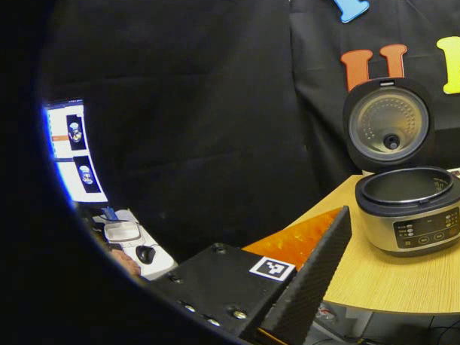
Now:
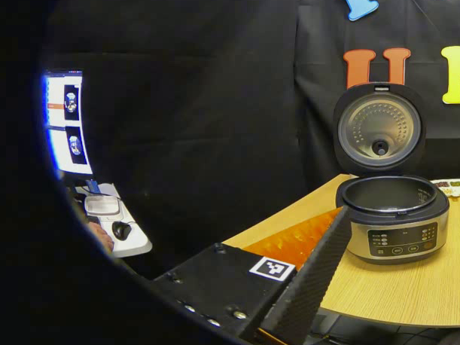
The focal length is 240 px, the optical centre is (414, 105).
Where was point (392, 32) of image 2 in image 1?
[386, 29]
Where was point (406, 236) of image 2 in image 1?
[430, 224]
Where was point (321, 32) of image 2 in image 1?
[316, 37]
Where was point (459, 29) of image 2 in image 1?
[451, 20]
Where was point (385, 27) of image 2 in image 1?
[378, 26]
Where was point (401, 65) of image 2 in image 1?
[399, 61]
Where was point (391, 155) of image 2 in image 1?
[403, 148]
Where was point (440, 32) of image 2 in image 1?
[433, 24]
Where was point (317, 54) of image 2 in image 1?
[314, 59]
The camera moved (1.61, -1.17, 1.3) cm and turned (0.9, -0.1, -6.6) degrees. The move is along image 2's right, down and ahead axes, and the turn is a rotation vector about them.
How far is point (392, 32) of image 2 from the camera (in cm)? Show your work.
In image 1: (386, 29)
Lens distortion: too large to triangulate
Depth ≈ 108.1 cm
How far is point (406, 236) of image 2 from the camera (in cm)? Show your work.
In image 1: (430, 224)
Lens distortion: too large to triangulate
Depth ≈ 35.0 cm
